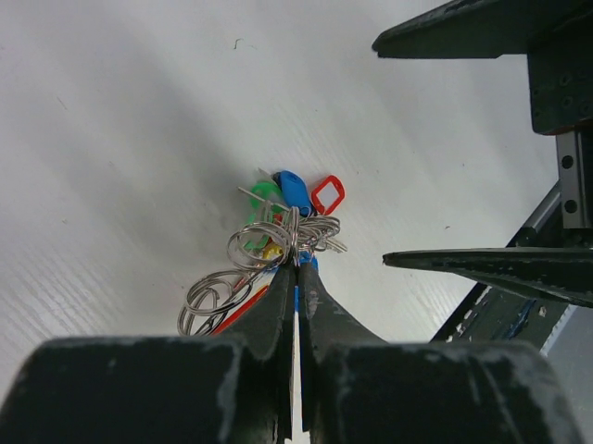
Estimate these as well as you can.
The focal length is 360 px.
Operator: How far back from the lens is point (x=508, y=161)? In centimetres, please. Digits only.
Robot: 39.2
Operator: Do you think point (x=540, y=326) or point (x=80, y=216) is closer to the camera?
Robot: point (x=80, y=216)
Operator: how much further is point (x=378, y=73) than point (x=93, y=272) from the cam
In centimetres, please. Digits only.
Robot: 9.6
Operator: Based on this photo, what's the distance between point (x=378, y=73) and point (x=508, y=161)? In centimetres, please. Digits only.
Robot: 18.7
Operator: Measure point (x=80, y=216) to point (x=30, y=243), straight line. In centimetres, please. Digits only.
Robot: 2.9
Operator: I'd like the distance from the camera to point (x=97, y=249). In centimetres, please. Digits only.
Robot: 22.0
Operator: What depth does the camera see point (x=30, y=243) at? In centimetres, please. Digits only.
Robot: 20.5
